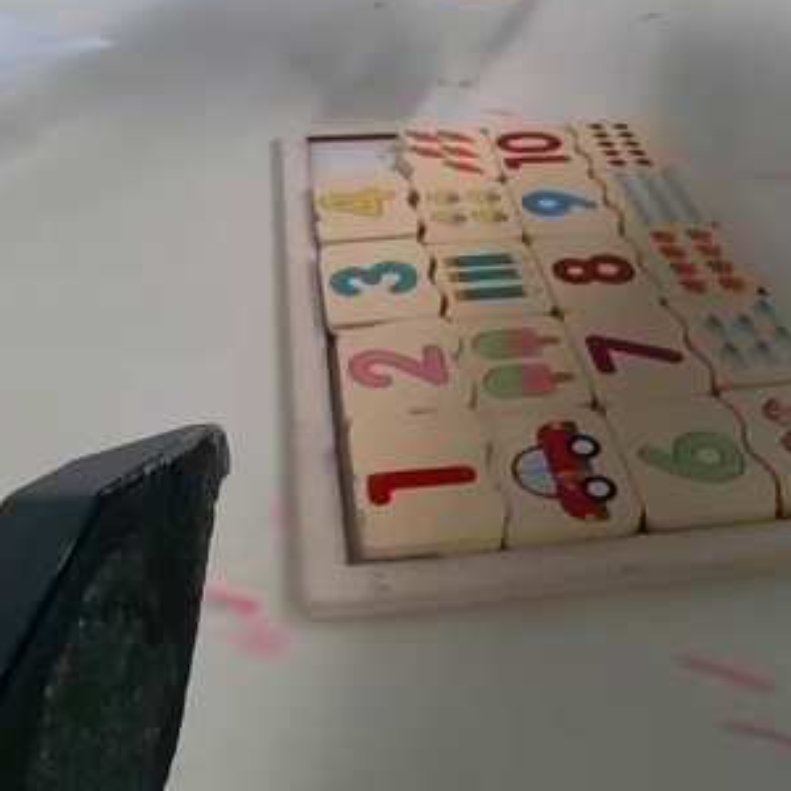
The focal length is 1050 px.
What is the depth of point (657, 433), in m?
0.22
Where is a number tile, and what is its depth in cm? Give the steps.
Pixel: (423, 494)
Edge pixels: (354, 489), (488, 478)
Apparent size = √((488 - 354)² + (489 - 478)²) = 134 px
Physical size ≈ 2.6 cm
Distance from the camera = focal length · physical size / apparent size = 1050 · 2.6 / 134 = 20.4 cm
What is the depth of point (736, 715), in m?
0.17
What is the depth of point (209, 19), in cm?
42.6
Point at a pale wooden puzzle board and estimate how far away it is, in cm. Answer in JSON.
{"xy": [341, 584], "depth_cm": 18.6}
